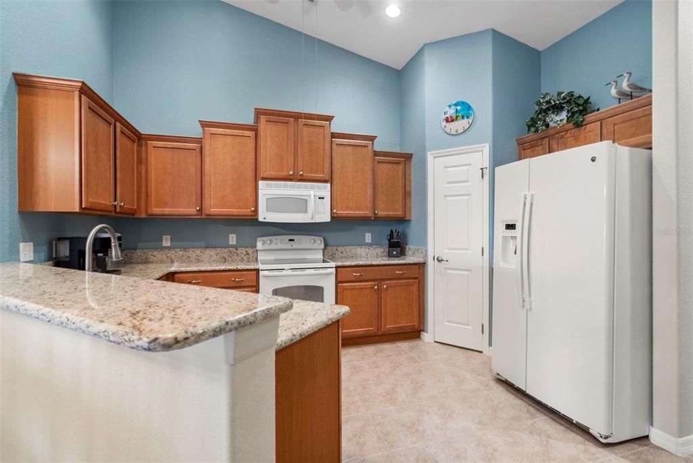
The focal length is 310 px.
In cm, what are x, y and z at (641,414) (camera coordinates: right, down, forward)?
(176, 110, 183)

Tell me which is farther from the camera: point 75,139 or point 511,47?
point 511,47

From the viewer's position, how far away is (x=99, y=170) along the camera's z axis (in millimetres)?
2166

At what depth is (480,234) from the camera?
3166mm

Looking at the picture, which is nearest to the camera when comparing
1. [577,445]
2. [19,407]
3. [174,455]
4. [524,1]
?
[174,455]

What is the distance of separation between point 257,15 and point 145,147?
203 centimetres

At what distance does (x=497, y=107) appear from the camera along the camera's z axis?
3.17 meters

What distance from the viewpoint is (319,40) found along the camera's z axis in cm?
378

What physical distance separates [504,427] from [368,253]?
2324 mm

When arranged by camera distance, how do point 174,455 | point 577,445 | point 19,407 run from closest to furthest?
1. point 174,455
2. point 19,407
3. point 577,445

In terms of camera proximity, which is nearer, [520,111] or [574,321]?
[574,321]

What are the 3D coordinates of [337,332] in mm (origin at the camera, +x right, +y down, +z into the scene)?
(-33, 361, 1100)

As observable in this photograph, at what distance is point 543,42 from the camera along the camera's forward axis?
11.0 feet

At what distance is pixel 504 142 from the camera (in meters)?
3.19

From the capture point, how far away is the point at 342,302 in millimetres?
3248

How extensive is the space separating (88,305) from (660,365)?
8.99 feet

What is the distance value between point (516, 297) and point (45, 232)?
3345 mm

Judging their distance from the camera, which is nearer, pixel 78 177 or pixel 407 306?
pixel 78 177

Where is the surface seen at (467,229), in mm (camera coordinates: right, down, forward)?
(1289, -18, 3248)

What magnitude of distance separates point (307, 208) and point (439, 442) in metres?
2.34

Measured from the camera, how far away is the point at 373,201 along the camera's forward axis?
145 inches

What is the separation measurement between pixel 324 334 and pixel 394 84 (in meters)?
3.93

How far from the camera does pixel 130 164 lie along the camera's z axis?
281cm
